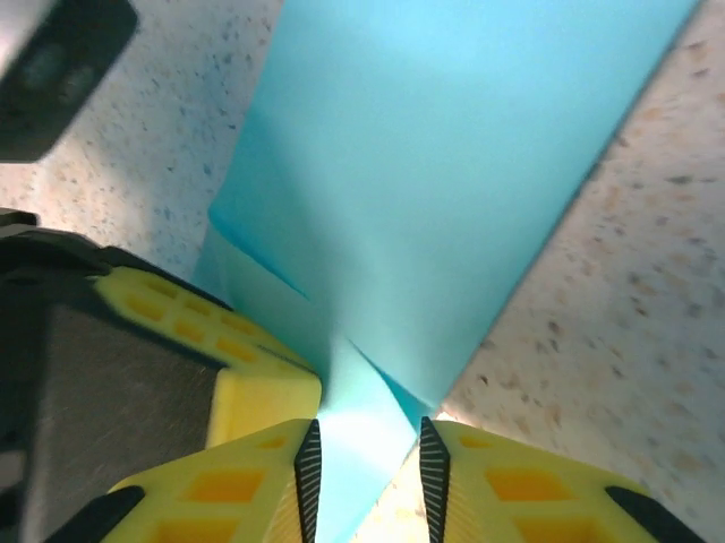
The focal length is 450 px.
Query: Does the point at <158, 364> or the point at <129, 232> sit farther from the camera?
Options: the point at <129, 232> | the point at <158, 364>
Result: the point at <129, 232>
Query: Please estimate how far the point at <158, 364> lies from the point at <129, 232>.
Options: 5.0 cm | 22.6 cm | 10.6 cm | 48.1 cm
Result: 10.6 cm
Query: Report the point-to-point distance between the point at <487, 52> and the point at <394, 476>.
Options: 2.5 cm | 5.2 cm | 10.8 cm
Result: 10.8 cm
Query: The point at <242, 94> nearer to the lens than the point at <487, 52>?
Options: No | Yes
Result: No
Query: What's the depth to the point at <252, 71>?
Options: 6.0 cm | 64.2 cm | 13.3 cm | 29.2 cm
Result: 13.3 cm
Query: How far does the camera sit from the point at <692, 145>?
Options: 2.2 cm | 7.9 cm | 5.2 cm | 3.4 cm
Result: 7.9 cm
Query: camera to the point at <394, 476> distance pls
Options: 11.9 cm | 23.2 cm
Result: 11.9 cm
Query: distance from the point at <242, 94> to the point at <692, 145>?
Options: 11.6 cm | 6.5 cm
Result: 11.6 cm
